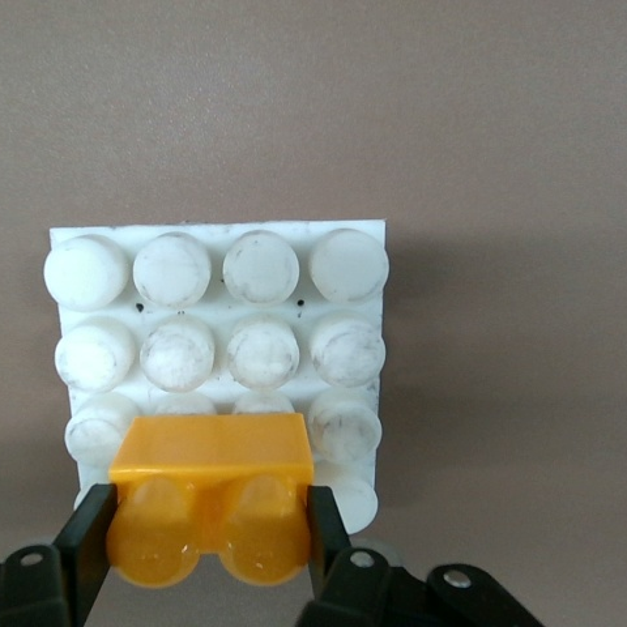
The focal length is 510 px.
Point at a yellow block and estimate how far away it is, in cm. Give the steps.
Pixel: (210, 502)
Edges: (118, 502), (306, 498)
Apparent span = sqrt((306 - 118)**2 + (502 - 498)**2) = 188 px
Real span ~ 5.4 cm
Distance from the camera = focal length * real span / apparent span = 510 * 5.4 / 188 = 14.6 cm
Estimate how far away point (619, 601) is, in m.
0.24
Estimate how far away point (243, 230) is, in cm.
18.7
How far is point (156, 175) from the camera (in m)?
0.19
